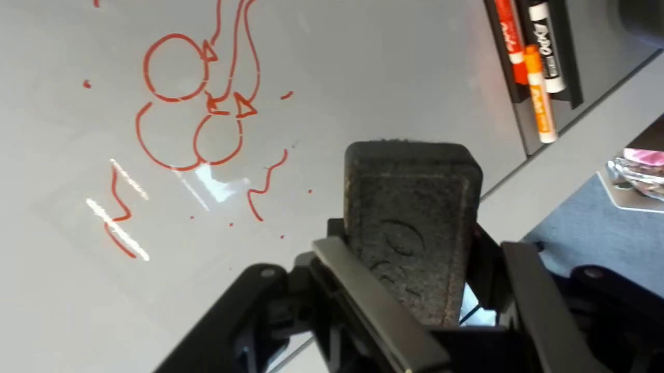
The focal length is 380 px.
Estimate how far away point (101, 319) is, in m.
0.328
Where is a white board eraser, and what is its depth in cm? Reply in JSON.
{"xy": [415, 202], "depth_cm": 13.6}
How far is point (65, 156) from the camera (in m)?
0.289
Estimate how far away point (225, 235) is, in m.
0.358
